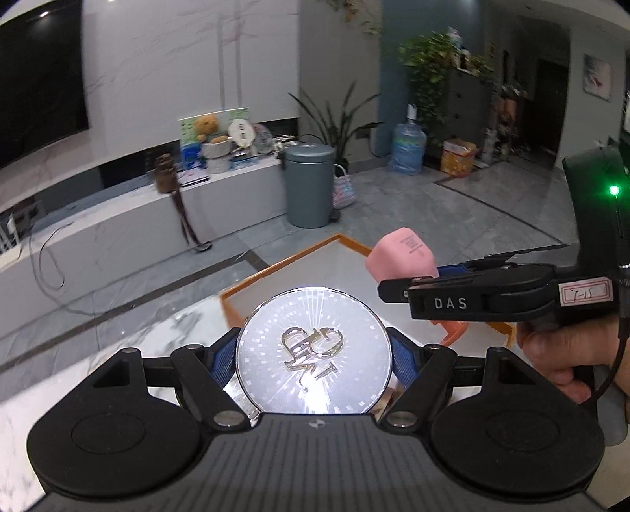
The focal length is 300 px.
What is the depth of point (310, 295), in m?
0.138
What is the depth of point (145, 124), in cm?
113.8
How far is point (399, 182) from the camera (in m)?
2.097
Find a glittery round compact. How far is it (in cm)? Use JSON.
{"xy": [314, 351], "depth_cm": 12.2}
